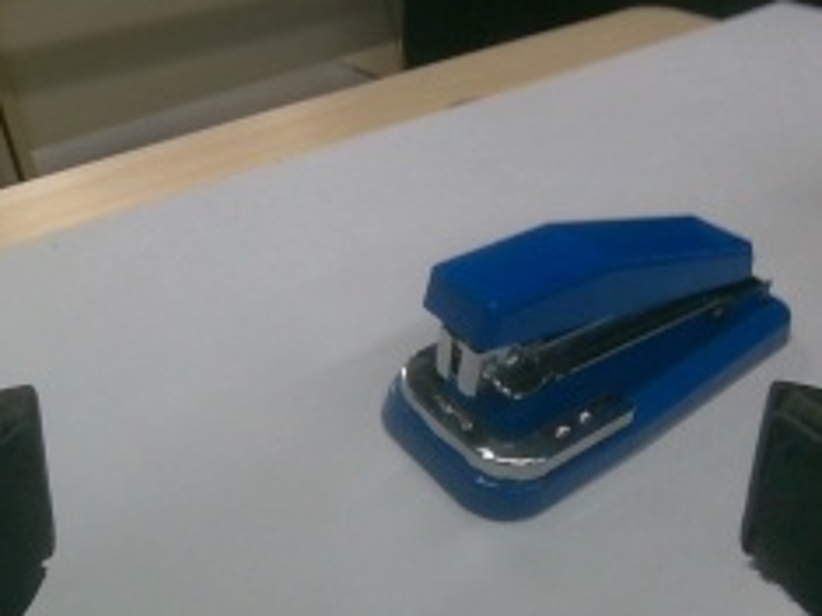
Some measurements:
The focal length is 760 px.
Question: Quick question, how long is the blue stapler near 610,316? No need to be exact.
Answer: 11 centimetres.

